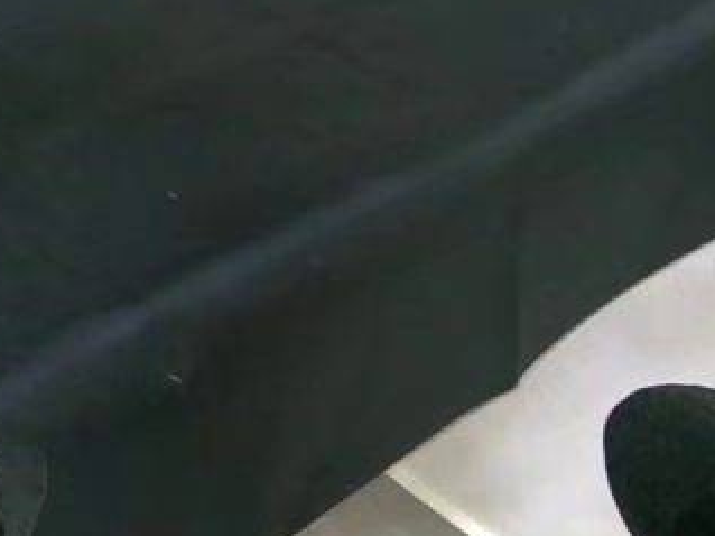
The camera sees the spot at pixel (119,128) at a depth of 31.8 centimeters.
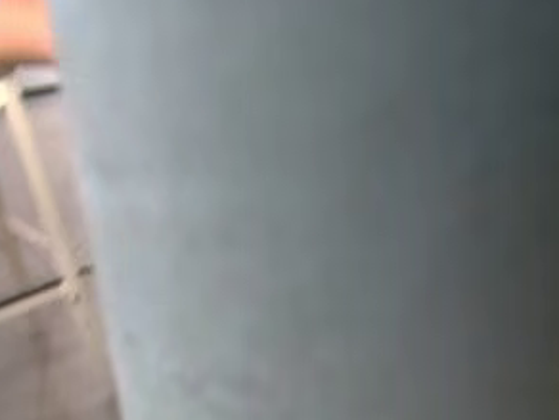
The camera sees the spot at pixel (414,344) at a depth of 4.5 centimeters.
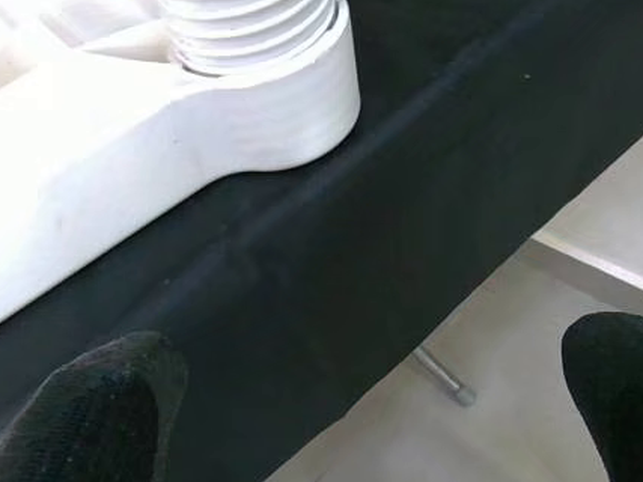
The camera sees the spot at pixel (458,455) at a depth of 89.2 centimeters.
